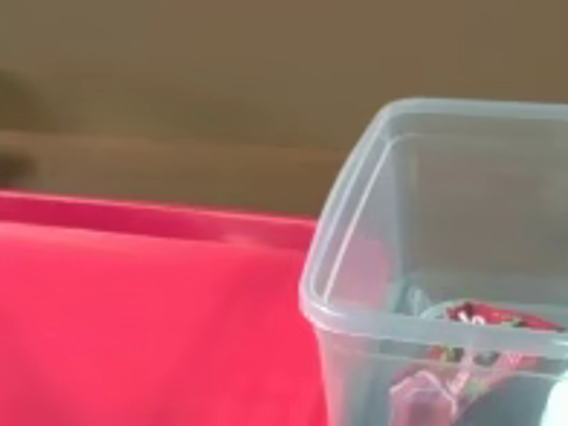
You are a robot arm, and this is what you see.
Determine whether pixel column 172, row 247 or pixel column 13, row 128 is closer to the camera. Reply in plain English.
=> Pixel column 172, row 247 is nearer the lens.
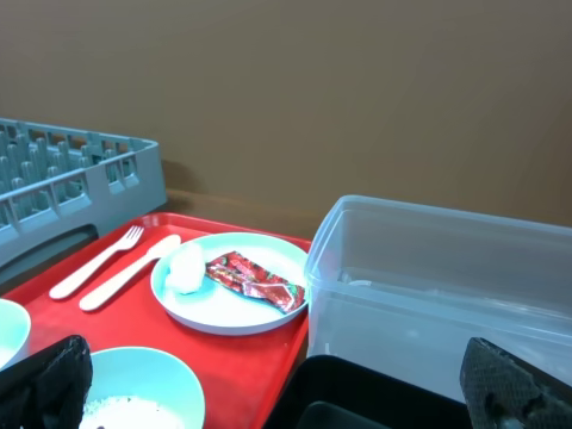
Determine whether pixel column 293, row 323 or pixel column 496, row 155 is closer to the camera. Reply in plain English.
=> Pixel column 293, row 323 is nearer the lens.
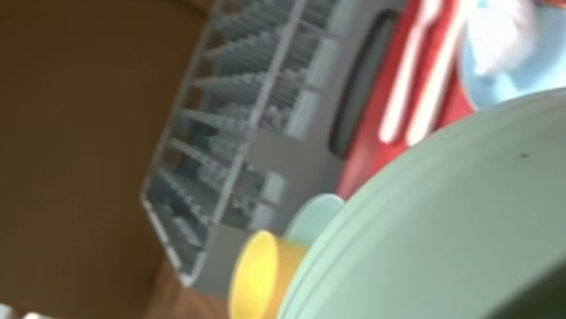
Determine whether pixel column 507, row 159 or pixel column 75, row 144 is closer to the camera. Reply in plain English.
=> Pixel column 507, row 159 is nearer the lens.
